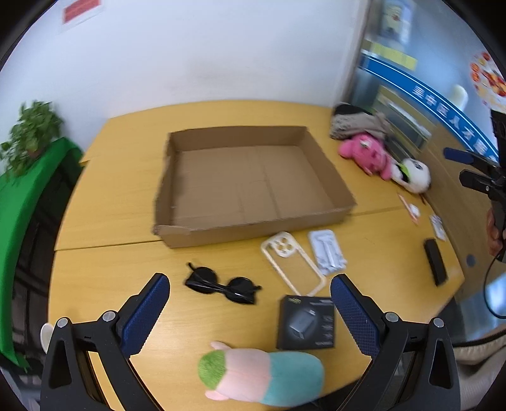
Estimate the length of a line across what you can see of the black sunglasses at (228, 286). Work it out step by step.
Real size: about 13.2 cm
Opposite edges: (188, 276), (256, 294)
Size in pixels = sqrt((256 - 188)^2 + (294 - 276)^2) = 70 px
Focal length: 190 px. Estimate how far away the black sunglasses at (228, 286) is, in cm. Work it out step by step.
Distance = focal length * real size / size in pixels = 190 * 13.2 / 70 = 35.8 cm
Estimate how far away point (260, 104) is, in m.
0.861
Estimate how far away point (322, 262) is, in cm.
39.0
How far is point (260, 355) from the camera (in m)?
0.213
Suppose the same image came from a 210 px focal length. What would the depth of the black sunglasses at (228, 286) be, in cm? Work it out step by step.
Distance = focal length * real size / size in pixels = 210 * 13.2 / 70 = 39.6 cm
